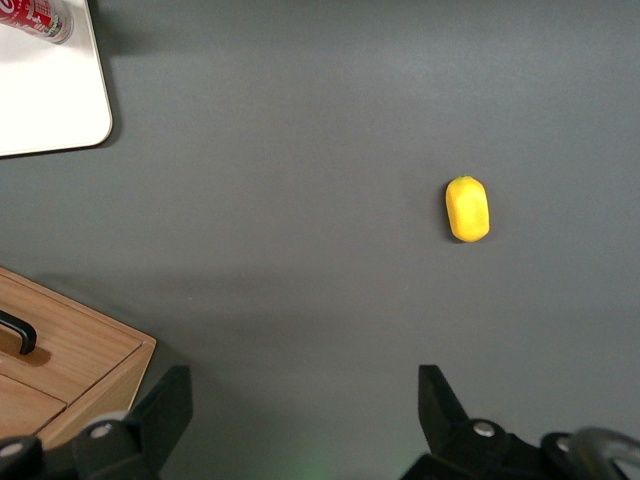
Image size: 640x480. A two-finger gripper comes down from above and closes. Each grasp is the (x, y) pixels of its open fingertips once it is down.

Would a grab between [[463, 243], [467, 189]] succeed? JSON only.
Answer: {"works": false, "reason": "finger_hits_object"}

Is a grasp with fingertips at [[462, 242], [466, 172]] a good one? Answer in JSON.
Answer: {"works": true}

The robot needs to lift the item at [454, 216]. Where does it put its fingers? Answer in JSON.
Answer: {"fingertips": [[438, 213], [488, 203]]}

